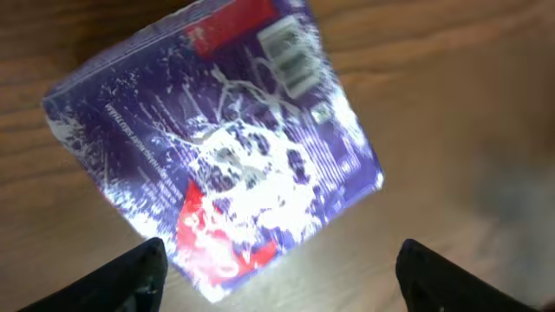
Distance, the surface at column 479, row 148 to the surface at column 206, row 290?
25.5 centimeters

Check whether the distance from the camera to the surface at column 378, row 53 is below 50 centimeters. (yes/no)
yes

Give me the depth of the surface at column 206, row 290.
13.6 centimeters

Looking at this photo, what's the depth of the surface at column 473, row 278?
6.6 centimeters

